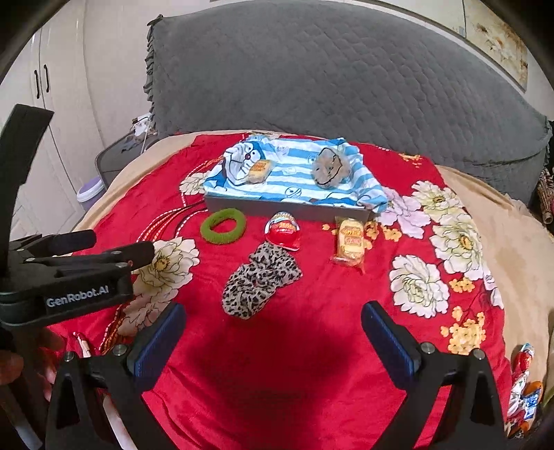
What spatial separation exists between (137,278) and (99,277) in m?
0.251

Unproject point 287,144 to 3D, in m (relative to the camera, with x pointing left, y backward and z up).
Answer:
(-0.031, -0.503, 0.249)

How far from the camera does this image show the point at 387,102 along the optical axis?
555 millimetres

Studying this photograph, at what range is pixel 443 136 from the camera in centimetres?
55.7

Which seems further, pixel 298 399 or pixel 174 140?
pixel 174 140

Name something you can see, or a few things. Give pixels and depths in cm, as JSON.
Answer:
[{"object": "grey scrunchie", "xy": [330, 167], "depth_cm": 42.6}, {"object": "tray", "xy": [287, 206], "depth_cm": 35.9}, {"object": "leopard scrunchie", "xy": [258, 280], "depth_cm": 24.5}, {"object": "striped cloth", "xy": [294, 180], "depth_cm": 45.3}, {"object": "red blanket", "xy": [311, 363], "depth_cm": 20.8}]

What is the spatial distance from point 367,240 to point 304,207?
0.119 meters

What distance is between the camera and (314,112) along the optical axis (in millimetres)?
641

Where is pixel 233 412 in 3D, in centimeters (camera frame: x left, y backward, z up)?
(4.4, -16.9, -18.2)

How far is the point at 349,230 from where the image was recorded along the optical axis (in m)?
0.314

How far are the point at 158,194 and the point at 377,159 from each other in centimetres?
57.3

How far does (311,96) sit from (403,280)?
65.7 cm

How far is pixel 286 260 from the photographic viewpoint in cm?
28.2

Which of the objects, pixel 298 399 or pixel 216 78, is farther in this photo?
pixel 216 78

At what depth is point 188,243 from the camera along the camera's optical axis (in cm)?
33.8

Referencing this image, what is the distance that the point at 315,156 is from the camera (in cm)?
50.3

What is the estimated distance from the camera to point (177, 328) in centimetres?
9.7

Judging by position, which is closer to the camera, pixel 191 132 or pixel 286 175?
pixel 286 175
